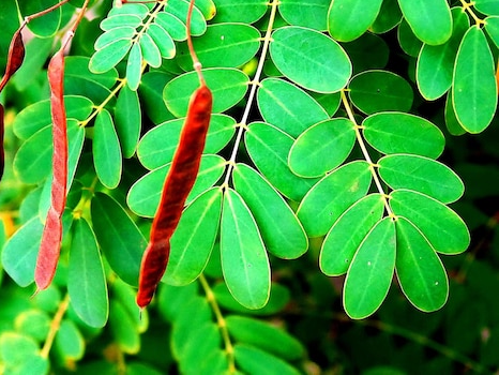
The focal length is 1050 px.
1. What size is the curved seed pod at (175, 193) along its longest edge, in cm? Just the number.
5.3
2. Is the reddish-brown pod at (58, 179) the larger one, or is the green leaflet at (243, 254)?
reddish-brown pod
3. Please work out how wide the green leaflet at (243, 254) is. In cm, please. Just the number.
1.1
